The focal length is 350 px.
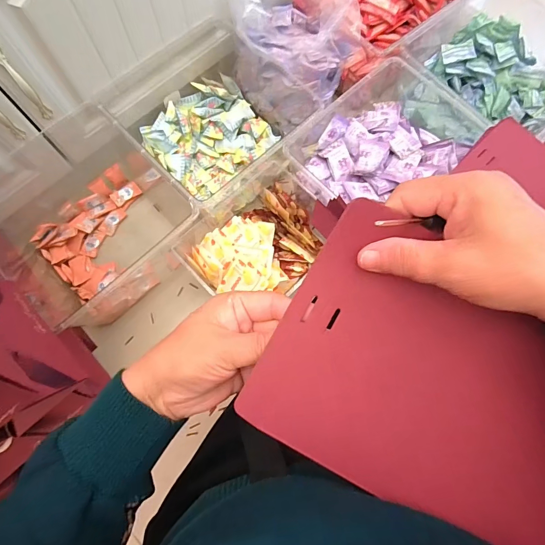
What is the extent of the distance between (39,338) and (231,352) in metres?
0.307

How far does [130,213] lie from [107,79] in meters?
0.263

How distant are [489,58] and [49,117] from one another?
86.5cm

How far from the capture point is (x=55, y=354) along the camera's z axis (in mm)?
407

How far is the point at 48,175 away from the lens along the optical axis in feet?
2.185

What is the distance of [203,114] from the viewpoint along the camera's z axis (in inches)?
28.43

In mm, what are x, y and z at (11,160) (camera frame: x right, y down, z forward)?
(-443, -189, 578)

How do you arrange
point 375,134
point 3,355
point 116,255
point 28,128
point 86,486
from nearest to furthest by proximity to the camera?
point 86,486
point 3,355
point 28,128
point 375,134
point 116,255

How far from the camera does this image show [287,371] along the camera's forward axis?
0.234 m

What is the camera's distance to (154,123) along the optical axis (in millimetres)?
703

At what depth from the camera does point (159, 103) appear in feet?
2.329

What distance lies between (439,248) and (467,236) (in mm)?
16

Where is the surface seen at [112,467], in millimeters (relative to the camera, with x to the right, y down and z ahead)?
(-109, 132, 234)

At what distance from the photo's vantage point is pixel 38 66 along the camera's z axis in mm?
501

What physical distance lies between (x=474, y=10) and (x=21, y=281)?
3.590 ft

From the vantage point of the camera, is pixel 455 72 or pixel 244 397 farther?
pixel 455 72

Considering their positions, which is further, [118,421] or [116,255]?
[116,255]

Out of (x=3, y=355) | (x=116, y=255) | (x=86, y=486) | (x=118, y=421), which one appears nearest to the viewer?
(x=86, y=486)

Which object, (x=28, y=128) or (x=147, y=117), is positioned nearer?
(x=28, y=128)

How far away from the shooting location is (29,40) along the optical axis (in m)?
0.471

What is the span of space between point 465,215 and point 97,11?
0.598 metres

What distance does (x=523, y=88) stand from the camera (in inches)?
29.44

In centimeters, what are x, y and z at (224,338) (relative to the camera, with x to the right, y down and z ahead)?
(-3.3, 4.5, 23.6)
